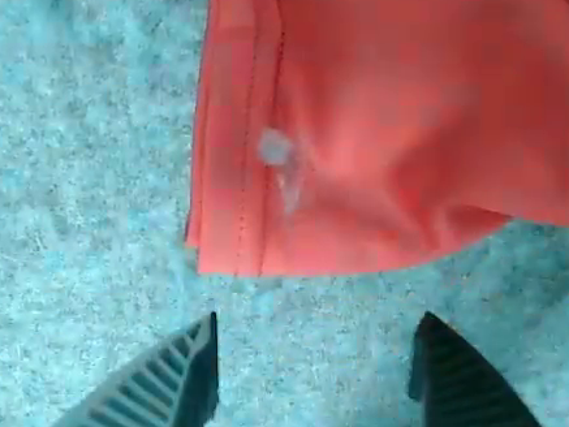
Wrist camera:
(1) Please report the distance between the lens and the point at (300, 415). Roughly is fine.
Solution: 22cm or so.
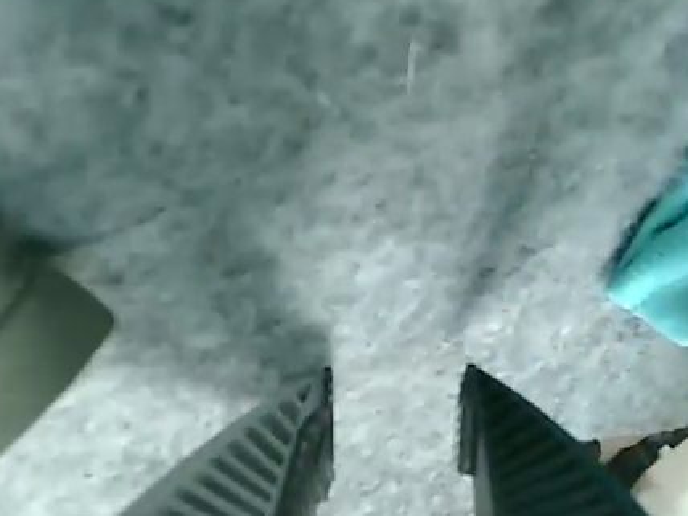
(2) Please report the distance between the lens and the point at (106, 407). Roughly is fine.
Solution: 11cm or so.
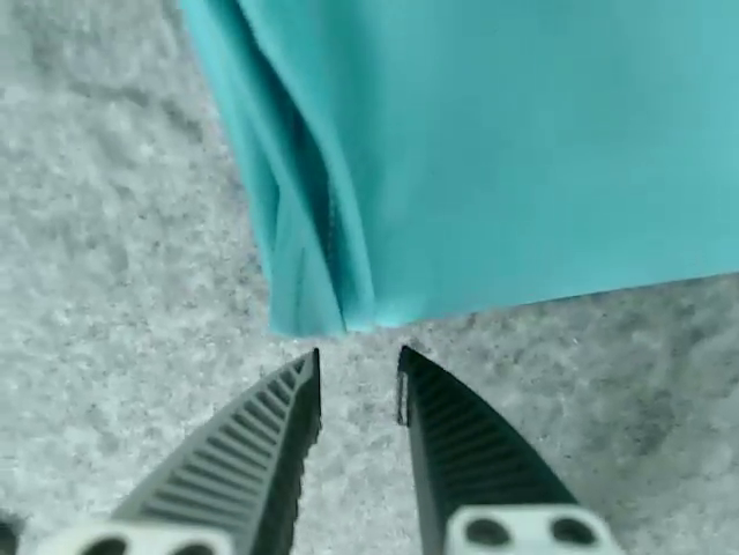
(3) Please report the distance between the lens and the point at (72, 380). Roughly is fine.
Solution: 15cm or so.
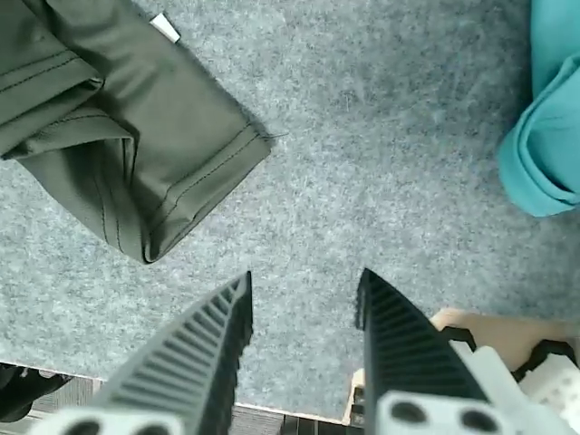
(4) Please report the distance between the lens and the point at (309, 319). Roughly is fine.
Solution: 24cm or so.
